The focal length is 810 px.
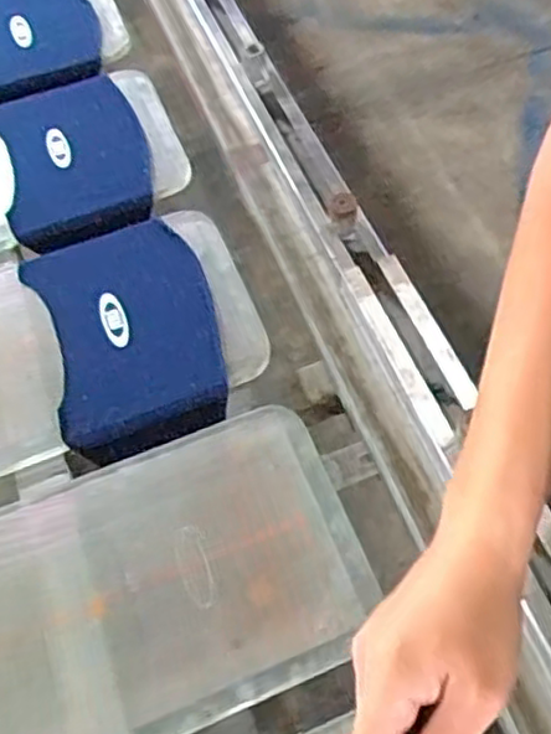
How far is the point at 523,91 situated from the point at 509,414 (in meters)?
1.812

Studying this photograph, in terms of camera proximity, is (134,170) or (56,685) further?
(134,170)

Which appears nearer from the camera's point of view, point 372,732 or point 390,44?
point 372,732

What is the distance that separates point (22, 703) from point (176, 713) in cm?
10.1

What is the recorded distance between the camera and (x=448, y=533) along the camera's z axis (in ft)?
1.381

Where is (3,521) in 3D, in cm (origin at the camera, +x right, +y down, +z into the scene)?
(-20.2, 11.3, 62.8)

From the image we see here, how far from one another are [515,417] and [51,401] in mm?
401

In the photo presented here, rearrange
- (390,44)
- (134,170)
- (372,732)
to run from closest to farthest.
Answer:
(372,732) → (134,170) → (390,44)

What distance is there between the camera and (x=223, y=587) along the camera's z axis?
586 millimetres

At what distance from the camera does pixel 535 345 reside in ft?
1.324

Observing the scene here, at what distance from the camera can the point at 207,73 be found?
883 millimetres

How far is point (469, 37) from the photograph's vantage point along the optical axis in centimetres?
214.6

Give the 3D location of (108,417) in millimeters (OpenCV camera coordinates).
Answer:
(-133, 39, 663)

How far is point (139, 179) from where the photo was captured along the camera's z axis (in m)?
0.800

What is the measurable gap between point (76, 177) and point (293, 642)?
19.61 inches

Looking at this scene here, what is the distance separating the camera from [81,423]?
0.661 metres

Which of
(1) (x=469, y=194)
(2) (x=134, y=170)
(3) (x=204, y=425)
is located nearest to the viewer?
(3) (x=204, y=425)

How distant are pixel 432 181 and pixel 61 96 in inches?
44.75

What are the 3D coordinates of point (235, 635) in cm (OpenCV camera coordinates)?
(-2.6, 18.0, 56.7)

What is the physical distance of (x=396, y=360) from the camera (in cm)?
63.0

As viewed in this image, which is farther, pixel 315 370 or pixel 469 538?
pixel 315 370

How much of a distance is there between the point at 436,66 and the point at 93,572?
1871 millimetres

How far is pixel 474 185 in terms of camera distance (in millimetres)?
1822
